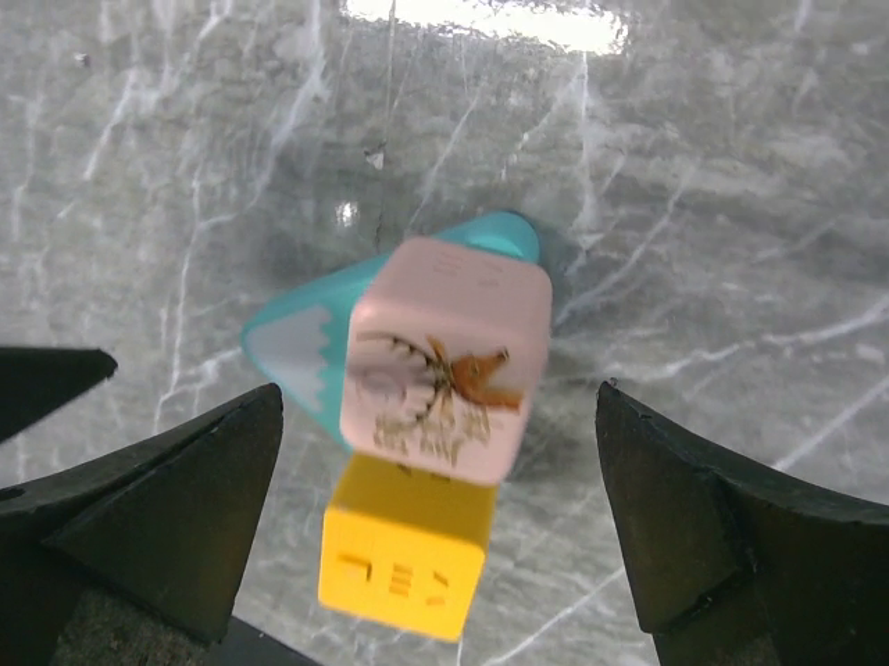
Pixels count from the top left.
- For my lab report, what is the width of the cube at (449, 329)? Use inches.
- 2.1in
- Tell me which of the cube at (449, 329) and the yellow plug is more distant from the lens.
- The yellow plug
